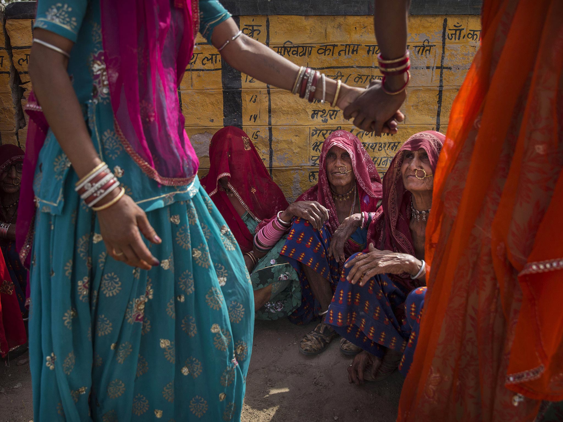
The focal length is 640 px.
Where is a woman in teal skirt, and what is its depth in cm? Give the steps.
Pixel: (247, 212)
Edge pixels: (223, 127), (283, 315)
Size in pixels = sqrt((283 - 223)^2 + (315 - 127)^2) = 197 px
Real size ≈ 76.4 cm
Depth = focal length * real size / size in pixels = 640 * 76.4 / 197 = 248.2 cm
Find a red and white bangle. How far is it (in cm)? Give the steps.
Pixel: (97, 185)
Edge pixels: (81, 198), (111, 171)
Size in pixels = sqrt((111 - 81)^2 + (198 - 171)^2) = 40 px
Real size ≈ 7.0 cm
Depth = focal length * real size / size in pixels = 640 * 7.0 / 40 = 112.0 cm
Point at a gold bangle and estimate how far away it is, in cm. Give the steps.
Pixel: (110, 202)
Edge pixels: (94, 210), (124, 192)
Size in pixels = sqrt((124 - 94)^2 + (210 - 192)^2) = 35 px
Real size ≈ 6.3 cm
Depth = focal length * real size / size in pixels = 640 * 6.3 / 35 = 115.2 cm
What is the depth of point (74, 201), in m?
1.200
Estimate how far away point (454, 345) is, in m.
1.338
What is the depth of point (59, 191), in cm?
117.9
